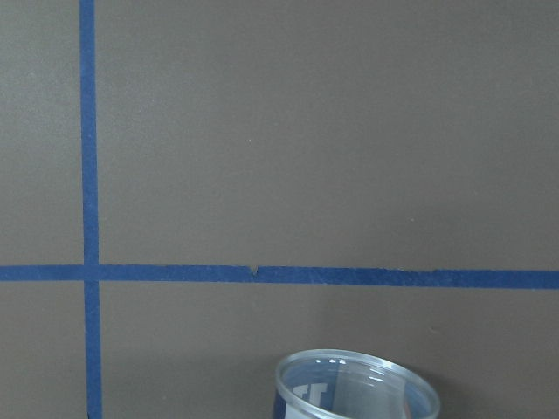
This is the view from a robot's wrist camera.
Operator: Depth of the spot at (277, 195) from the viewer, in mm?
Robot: The depth of the spot at (277, 195) is 238 millimetres.
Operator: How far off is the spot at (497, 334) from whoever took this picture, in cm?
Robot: The camera sees the spot at (497, 334) at a depth of 22.2 centimetres.
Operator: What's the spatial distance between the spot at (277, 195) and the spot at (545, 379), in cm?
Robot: A string stretched from the spot at (277, 195) to the spot at (545, 379) would measure 17.9 centimetres.
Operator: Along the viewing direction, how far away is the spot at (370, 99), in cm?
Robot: The spot at (370, 99) lies at roughly 23.0 centimetres from the camera.
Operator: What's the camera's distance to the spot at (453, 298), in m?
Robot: The camera sees the spot at (453, 298) at a depth of 0.225 metres.
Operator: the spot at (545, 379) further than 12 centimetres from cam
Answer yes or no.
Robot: yes
